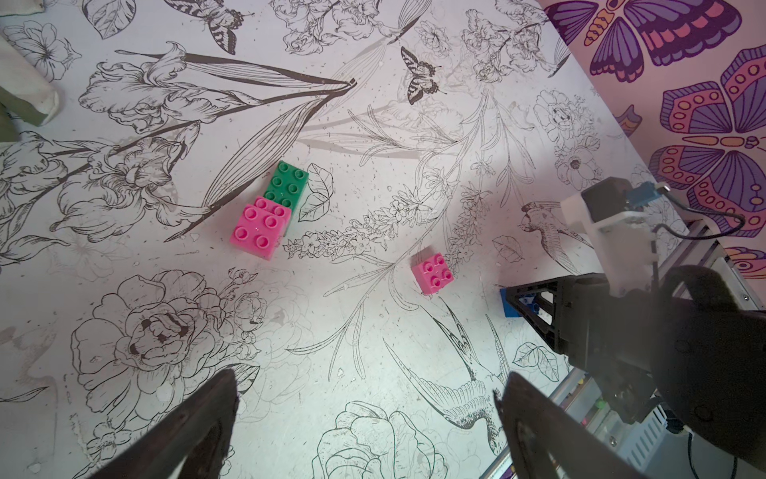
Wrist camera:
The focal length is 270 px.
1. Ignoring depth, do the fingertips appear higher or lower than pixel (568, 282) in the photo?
lower
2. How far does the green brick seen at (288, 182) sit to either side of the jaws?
80 mm to the left
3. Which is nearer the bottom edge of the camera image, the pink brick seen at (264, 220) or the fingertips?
the fingertips
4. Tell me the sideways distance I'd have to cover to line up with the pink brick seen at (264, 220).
83 mm to the left
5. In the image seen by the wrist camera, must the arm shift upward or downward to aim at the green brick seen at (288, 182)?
up
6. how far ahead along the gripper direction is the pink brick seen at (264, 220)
131 mm
